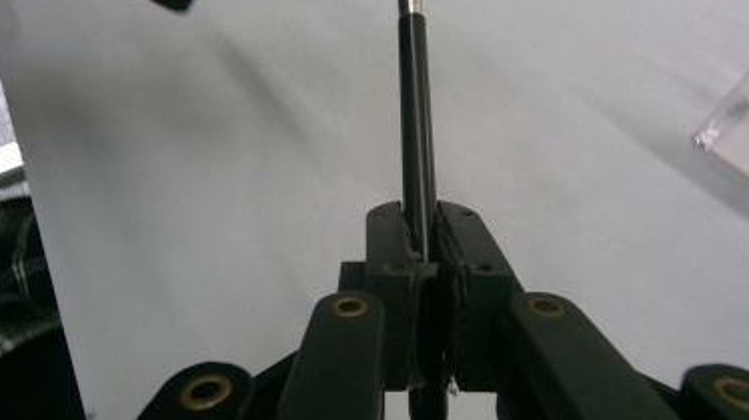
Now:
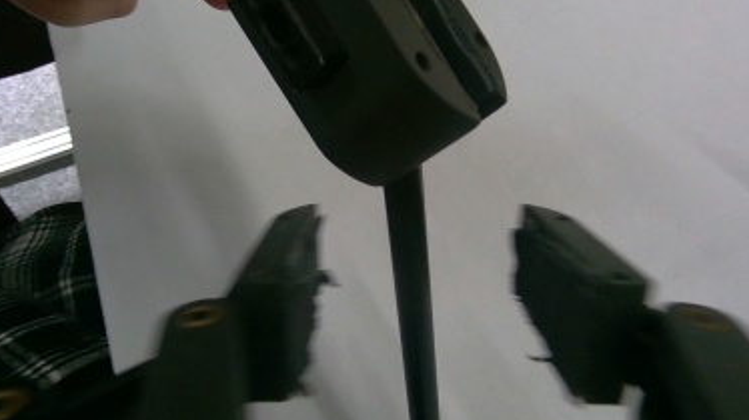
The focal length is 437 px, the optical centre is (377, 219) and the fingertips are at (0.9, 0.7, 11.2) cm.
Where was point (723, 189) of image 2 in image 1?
[605, 133]
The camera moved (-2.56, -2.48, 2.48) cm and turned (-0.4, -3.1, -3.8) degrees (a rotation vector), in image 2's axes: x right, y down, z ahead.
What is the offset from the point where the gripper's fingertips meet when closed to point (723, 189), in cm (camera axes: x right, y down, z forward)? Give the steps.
Match in image 1: (605, 133)
Lens distortion: small
With the camera's turn undone = (605, 133) rotated by (0.4, 3.1, 3.8) degrees = (642, 144)
Parallax in x = 642 - 723 = -81 px
Pixels from centre = 642 - 377 = 265 px
Depth = (focal length · move right - pixels from centre · move ahead) / parallax = (437 · (-2.56) - 265 · 2.48) / (-81) = (-1118.72 - 657.2) / (-81) = -1775.92 / (-81) = 21.9 cm
Right of the camera ≈ 17.5 cm
Down from the camera ≈ -1.6 cm
Offset = (right, down, depth) - fingertips = (17.5, -1.6, 21.9) - (0.9, 0.7, 11.2) = (16.6, -2.3, 10.7) cm
Is that point where the fingertips would close? no
